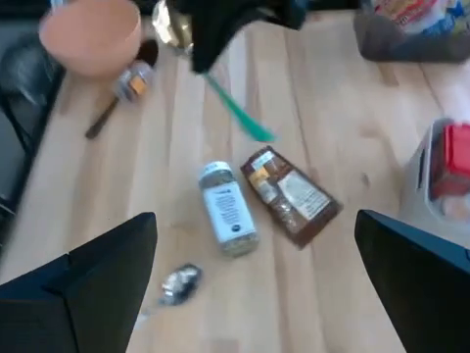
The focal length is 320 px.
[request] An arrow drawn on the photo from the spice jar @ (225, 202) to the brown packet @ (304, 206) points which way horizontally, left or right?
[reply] right
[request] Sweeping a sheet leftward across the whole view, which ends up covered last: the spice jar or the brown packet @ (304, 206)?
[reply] the spice jar
